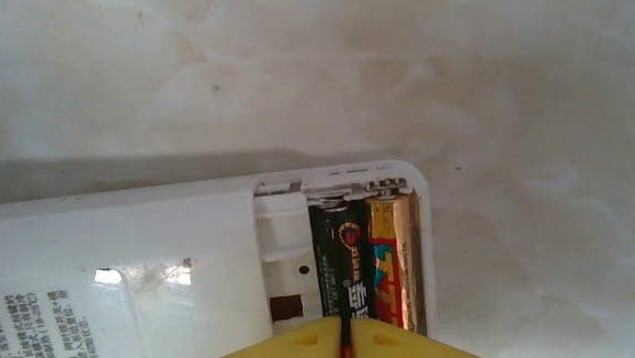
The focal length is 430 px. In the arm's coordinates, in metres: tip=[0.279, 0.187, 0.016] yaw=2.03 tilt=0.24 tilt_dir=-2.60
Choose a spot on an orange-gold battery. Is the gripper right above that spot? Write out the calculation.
Orange-gold battery: at (394, 228)
Going straight down, the gripper lands at: (347, 309)
Offset right in the image ≈ 0.009 m
Offset up in the image ≈ 0.025 m
Image right, in the arm's axes = (cos(yaw), sin(yaw)) = (cos(2.03), sin(2.03)) = (-0.443, 0.896)
Image up, in the arm's axes = (-sin(yaw), cos(yaw)) = (-0.896, -0.443)
Move = offset right × image right + offset up × image up = 0.009 × (-0.443, 0.896) + 0.025 × (-0.896, -0.443) = (-0.026, -0.003) m
Target = tip + move = (0.279, 0.187) + (-0.026, -0.003) = (0.253, 0.184) m
Distance to move = √((-0.026)² + (-0.003)²) = 0.026 m
Lined up (within 0.02 m)? 0.026 ≥ 0.02, so no
